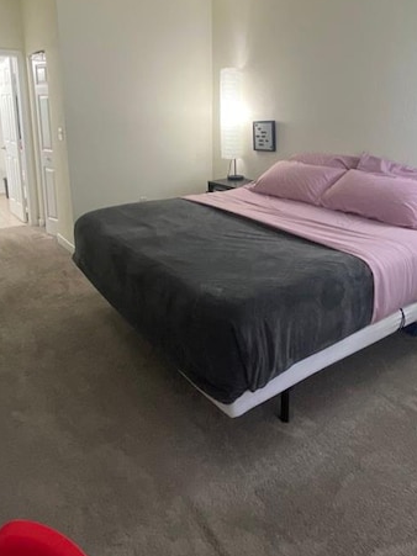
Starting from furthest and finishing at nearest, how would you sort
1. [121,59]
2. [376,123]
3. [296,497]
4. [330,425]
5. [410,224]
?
[121,59]
[376,123]
[410,224]
[330,425]
[296,497]

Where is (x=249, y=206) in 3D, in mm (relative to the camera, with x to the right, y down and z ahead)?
(309, -554, 3324)

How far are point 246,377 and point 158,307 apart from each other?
56cm

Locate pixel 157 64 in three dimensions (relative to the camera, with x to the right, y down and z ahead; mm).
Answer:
(-521, -2165, 4244)

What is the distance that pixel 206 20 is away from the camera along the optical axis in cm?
442

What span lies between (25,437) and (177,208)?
1.70 metres

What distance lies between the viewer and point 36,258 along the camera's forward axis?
4.39 metres

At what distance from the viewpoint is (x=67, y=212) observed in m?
4.41

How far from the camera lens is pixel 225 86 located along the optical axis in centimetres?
422

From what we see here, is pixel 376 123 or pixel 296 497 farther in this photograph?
pixel 376 123

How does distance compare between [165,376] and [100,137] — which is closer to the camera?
[165,376]

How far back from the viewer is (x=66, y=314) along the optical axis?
3289mm

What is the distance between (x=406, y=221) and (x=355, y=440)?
1280 millimetres

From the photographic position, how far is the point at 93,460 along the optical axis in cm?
208

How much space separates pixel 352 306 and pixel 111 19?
3.42 m

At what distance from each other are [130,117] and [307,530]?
12.0 feet

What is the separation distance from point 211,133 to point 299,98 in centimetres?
135

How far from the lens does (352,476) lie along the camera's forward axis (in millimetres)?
1980

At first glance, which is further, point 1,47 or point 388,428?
point 1,47

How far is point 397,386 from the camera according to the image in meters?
2.50

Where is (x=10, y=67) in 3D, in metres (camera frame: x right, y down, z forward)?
(-2.33, -2.48, 4.96)

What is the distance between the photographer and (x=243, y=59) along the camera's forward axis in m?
4.21

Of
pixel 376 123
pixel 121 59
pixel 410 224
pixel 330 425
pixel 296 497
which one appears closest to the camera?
pixel 296 497
